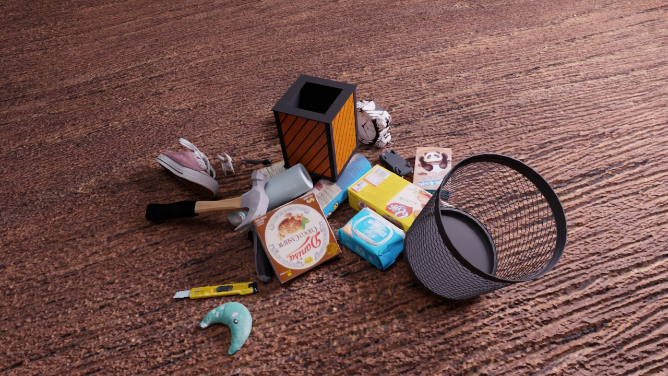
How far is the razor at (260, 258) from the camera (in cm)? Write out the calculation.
Edges: (252, 229), (267, 282)
Physical size across the line of sight ≈ 11.9 cm
Apparent size = sqrt((267 - 252)^2 + (282 - 229)^2) = 55 px
Focal length ≈ 480 px
Distance = focal length * physical size / apparent size = 480 * 11.9 / 55 = 103.9 cm
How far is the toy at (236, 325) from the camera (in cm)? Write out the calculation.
Edges: (211, 310), (244, 342)
Physical size across the line of sight ≈ 9.1 cm
Apparent size = sqrt((244 - 211)^2 + (342 - 310)^2) = 46 px
Distance = focal length * physical size / apparent size = 480 * 9.1 / 46 = 95.0 cm
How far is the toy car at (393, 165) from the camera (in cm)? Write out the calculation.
Edges: (381, 152), (408, 173)
Physical size across the line of sight ≈ 8.6 cm
Apparent size = sqrt((408 - 381)^2 + (173 - 152)^2) = 34 px
Distance = focal length * physical size / apparent size = 480 * 8.6 / 34 = 121.4 cm
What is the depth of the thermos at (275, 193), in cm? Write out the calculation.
Edges: (227, 218), (309, 174)
Physical size across the line of sight ≈ 21.4 cm
Apparent size = sqrt((309 - 227)^2 + (218 - 174)^2) = 93 px
Distance = focal length * physical size / apparent size = 480 * 21.4 / 93 = 110.5 cm
